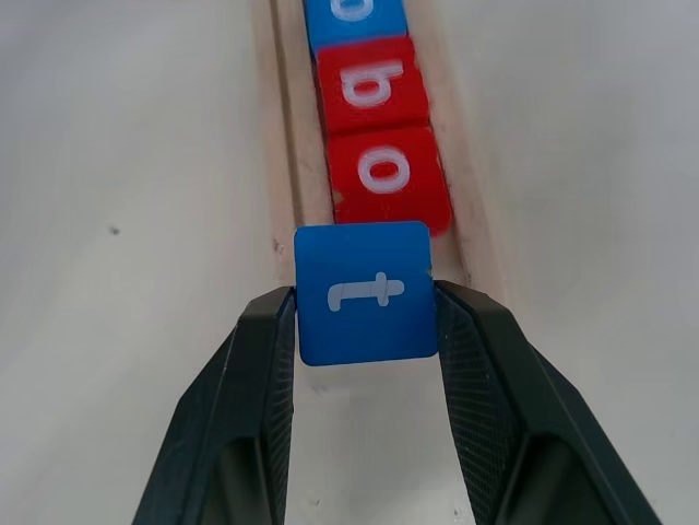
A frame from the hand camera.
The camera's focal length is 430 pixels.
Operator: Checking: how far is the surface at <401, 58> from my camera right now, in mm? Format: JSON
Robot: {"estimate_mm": 124}
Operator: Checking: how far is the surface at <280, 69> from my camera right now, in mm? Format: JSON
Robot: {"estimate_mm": 137}
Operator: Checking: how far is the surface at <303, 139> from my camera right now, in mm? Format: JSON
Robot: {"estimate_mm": 131}
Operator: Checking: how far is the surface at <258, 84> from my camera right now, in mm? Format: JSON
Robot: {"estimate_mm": 149}
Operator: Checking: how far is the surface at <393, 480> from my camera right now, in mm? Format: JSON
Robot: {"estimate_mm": 107}
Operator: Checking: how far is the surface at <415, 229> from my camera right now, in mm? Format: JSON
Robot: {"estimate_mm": 98}
